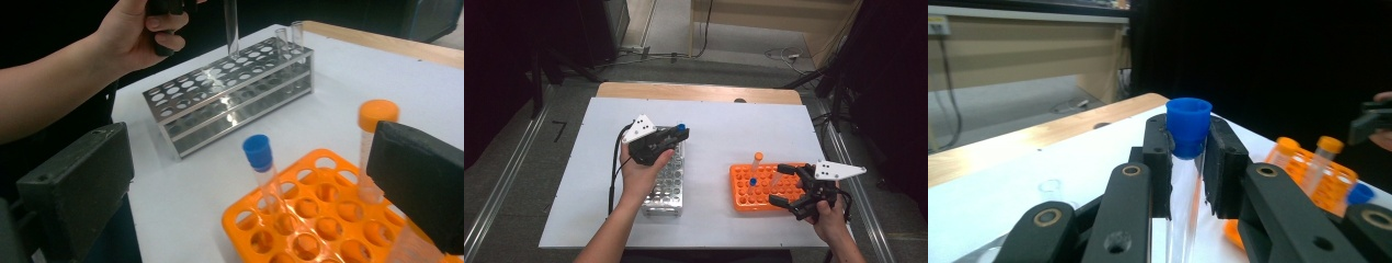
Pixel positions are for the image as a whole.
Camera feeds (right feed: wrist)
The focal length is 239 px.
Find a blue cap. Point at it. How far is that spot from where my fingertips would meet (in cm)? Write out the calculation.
Where the fingertips would meet: pixel (1180, 135), depth ≈ 11.2 cm
Blue cap: pixel (1189, 125), depth ≈ 8.7 cm
Ahead = object depth - fingertip depth = 8.7 - 11.2 = -2.5 cm
Right of the fingertips ≈ 0.1 cm
Down from the fingertips ≈ -0.4 cm
Total distance = sqrt(ahead^2 + right^2 + down^2) = sqrt((-2.5)^2 + 0.1^2 + (-0.4)^2) = 2.5 cm
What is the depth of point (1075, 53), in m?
1.580
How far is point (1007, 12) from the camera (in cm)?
117.3
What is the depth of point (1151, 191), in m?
0.068
